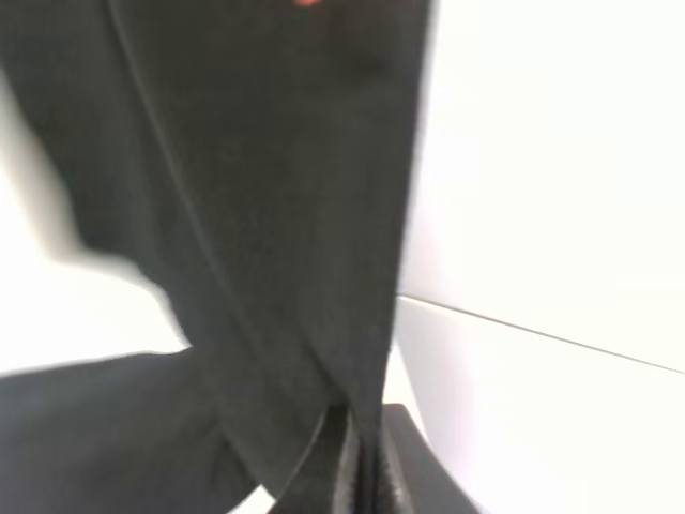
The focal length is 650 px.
Comparing pixel (567, 380) with pixel (48, 346), the object at greater depth is pixel (567, 380).
The depth of pixel (621, 386) is 19.0 inches.
The distance from pixel (581, 289) to pixel (633, 455) is 5.7 inches.
